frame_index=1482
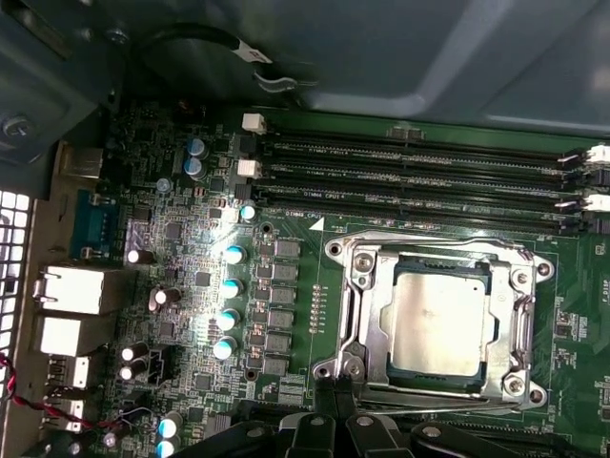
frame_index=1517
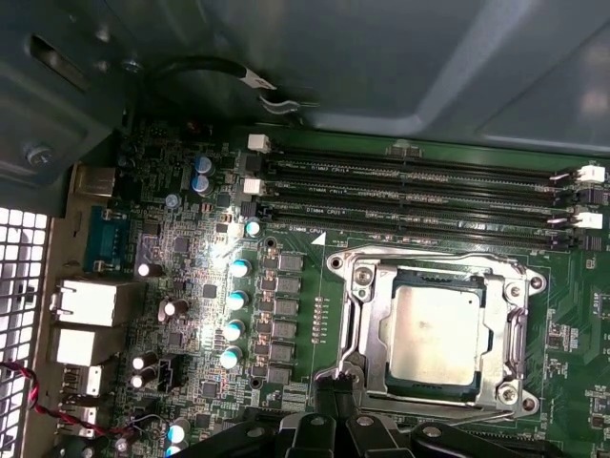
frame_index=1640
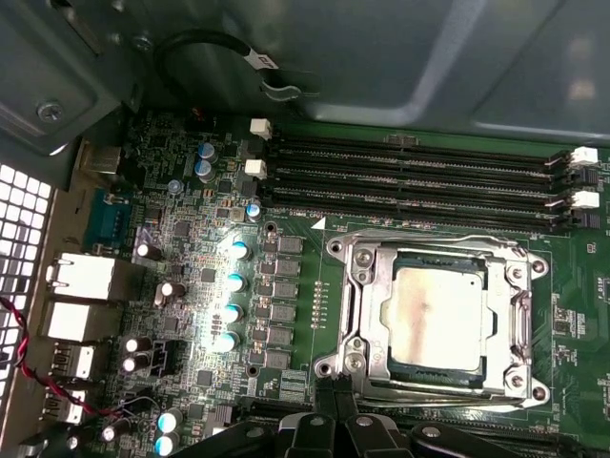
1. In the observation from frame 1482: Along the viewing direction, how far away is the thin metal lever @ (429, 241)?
Depth: 16.7 centimeters.
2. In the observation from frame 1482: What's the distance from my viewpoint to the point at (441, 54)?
Approximately 12.9 centimeters.
